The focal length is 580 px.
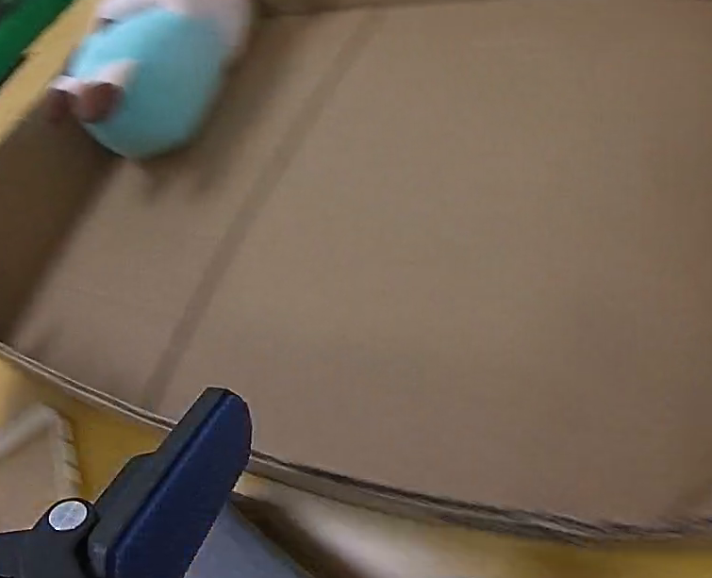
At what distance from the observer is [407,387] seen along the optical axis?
0.229 m

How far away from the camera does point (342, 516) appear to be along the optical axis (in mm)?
216

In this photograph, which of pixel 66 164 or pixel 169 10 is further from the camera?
pixel 66 164

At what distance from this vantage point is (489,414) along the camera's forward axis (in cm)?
21.0

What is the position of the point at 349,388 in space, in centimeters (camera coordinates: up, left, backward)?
(-4.1, 0.4, -23.8)

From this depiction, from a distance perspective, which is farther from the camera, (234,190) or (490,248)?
(234,190)

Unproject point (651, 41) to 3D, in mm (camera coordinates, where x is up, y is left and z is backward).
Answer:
(145, -169, -284)

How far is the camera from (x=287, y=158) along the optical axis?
336mm

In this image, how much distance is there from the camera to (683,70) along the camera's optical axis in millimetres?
264

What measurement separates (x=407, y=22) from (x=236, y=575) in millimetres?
357

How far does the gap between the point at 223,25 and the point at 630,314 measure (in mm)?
326

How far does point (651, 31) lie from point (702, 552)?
0.288 metres

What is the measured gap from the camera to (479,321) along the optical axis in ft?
0.762

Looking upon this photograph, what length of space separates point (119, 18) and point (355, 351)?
0.269 meters

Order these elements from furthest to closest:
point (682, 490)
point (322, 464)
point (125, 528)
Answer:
point (322, 464)
point (682, 490)
point (125, 528)

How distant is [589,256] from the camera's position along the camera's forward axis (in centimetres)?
22.8

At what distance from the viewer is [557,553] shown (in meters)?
0.178

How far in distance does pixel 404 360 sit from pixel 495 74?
0.182m

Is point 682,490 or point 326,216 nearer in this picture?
point 682,490

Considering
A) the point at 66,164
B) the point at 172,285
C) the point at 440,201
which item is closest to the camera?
the point at 440,201

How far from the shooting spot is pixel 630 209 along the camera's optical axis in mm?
232

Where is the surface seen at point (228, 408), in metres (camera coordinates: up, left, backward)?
(-0.023, 0.024, -0.106)

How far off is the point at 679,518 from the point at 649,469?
0.070 ft
